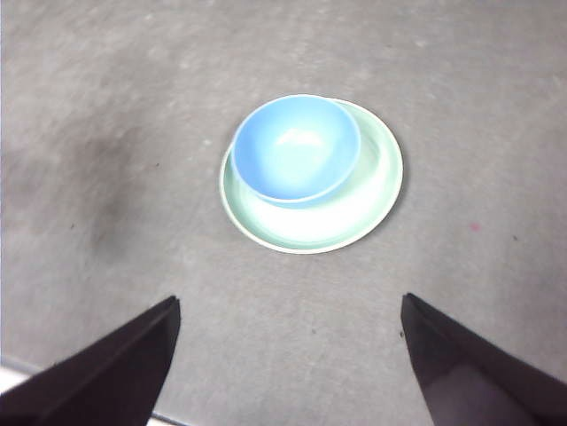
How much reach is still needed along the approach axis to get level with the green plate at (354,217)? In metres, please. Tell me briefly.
About 0.289 metres, forward only.
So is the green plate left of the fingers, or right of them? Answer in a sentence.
The answer is right.
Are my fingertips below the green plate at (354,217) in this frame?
Yes.
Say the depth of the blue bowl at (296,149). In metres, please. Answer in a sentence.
That's 0.483 metres.
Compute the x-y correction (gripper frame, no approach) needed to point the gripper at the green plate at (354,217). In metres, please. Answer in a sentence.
It's 0.068 metres right and 0.088 metres down in the gripper's frame.
